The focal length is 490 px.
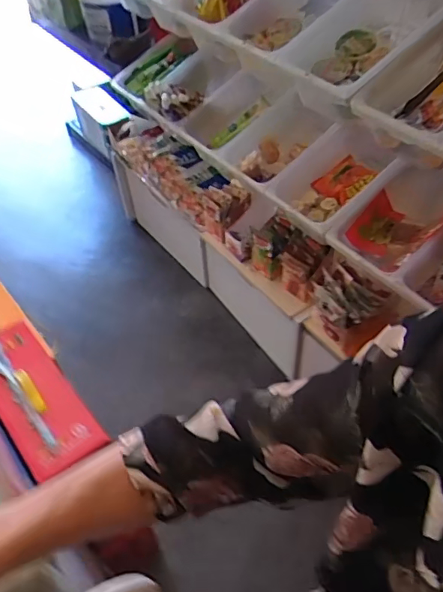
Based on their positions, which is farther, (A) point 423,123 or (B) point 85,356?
(B) point 85,356

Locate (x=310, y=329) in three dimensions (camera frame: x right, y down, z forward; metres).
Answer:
(0.232, 0.088, 1.272)

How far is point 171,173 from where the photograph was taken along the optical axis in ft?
5.341

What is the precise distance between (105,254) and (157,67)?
2.178 feet

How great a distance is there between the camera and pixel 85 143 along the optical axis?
2.304 meters

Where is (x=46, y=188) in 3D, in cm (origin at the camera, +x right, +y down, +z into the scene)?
(-73.6, -45.0, 211.8)

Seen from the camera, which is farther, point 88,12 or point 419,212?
point 88,12

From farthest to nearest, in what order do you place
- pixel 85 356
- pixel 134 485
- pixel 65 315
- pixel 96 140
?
pixel 96 140 > pixel 65 315 > pixel 85 356 > pixel 134 485

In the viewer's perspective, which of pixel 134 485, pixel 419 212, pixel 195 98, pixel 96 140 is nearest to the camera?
pixel 134 485

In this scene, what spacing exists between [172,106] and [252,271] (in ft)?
1.696

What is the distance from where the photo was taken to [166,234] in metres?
1.790

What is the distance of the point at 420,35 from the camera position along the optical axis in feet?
3.019

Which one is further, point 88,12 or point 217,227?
point 88,12

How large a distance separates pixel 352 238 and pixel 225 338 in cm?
65.7

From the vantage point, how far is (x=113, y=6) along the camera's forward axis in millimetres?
1576

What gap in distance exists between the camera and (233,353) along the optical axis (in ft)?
5.336

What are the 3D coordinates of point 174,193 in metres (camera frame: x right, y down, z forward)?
(-0.149, -0.326, 1.585)

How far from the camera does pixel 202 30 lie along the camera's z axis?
1113 millimetres

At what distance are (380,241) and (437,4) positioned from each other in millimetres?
498

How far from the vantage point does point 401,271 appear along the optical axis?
3.254ft

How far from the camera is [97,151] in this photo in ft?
7.522

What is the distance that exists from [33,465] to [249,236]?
31.29 inches

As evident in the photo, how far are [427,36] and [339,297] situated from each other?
1.813 feet
